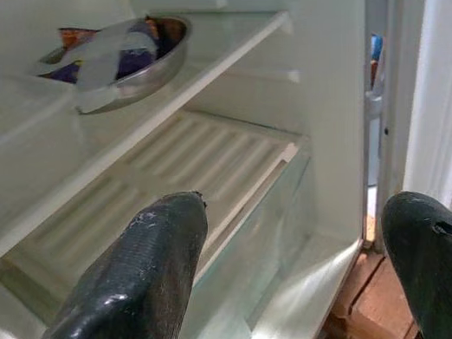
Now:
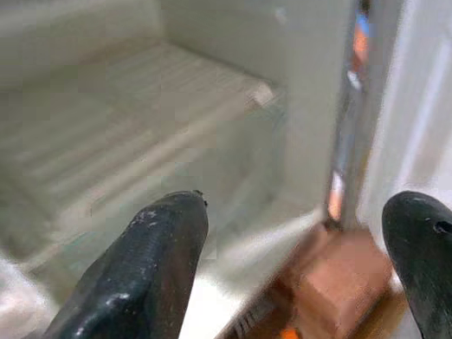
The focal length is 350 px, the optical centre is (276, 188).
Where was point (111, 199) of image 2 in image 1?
hidden
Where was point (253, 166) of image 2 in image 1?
[289, 215]
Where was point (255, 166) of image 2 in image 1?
[291, 214]
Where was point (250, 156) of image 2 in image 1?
[286, 207]
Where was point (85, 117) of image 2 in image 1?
hidden
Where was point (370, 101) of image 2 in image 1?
[393, 140]
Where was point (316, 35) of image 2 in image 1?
[332, 89]
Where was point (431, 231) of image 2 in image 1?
on the gripper
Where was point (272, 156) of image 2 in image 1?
[304, 200]
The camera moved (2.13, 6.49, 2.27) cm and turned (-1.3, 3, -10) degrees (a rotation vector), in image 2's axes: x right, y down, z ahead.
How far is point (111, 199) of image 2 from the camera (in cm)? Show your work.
In image 1: hidden, so can't triangulate
Depth ≈ 33.9 cm
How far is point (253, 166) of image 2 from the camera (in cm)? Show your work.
In image 1: (289, 215)
Lens distortion: small
Without the rotation = (289, 215) rotated by (1.3, -3, 10) degrees = (267, 207)
Disparity in y = 207 - 166 = 41 px
Pixels from centre = 207 - 188 = 19 px
Depth = (focal length * move down - pixels from centre * move ahead) / disparity = (350 * 6.49 - 19 * 2.27) / 41 = (2271.5 - 43.13) / 41 = 2228.37 / 41 = 54.4 cm
